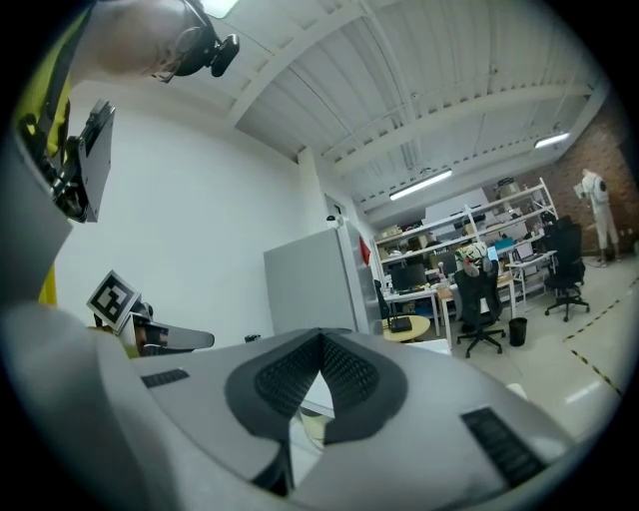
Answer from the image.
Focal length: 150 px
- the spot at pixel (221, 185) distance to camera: 2.9 ft
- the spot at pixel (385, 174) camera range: 8.4 ft
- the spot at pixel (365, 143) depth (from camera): 5.9 ft
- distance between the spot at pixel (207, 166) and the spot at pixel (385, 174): 9.3 ft
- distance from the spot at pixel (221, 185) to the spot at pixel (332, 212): 3.6 ft
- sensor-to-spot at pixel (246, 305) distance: 2.7 ft
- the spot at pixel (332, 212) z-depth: 5.2 ft
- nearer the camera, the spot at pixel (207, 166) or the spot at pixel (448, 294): the spot at pixel (207, 166)
